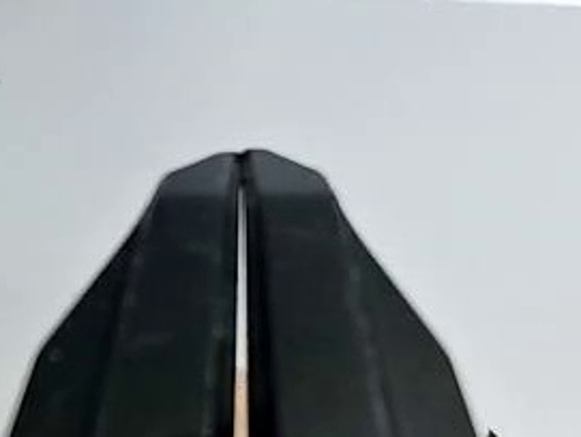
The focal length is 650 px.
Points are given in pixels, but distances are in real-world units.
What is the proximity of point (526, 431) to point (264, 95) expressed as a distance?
7.68 inches

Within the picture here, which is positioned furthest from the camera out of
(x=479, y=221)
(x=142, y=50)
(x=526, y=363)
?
(x=142, y=50)

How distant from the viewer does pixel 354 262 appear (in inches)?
2.91

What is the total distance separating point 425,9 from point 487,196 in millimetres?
199

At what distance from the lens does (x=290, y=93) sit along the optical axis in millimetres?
336

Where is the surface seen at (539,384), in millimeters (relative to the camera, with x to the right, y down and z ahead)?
(77, 51, 222)

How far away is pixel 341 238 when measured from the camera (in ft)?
0.251

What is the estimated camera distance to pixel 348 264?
0.073 m

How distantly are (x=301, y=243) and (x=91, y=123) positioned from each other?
0.242m

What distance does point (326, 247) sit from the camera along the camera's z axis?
2.95 inches

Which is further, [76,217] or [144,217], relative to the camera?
[76,217]

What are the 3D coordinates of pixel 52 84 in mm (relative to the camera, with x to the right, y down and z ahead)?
(-121, -68, 315)

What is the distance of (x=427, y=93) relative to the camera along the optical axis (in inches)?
13.93

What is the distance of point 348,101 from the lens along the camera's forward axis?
1.108 ft

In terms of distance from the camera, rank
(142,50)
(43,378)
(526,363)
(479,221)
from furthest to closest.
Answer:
1. (142,50)
2. (479,221)
3. (526,363)
4. (43,378)

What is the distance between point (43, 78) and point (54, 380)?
0.290 m

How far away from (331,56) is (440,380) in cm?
32.6

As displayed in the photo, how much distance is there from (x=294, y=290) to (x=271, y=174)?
2.2 cm

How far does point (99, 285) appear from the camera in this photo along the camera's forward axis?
0.238 feet

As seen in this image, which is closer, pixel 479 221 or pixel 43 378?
pixel 43 378

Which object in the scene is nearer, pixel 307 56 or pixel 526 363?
pixel 526 363

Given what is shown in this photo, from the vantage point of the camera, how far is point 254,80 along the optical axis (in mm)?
343

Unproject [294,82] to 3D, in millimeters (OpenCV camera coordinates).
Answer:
(2, -74, 347)
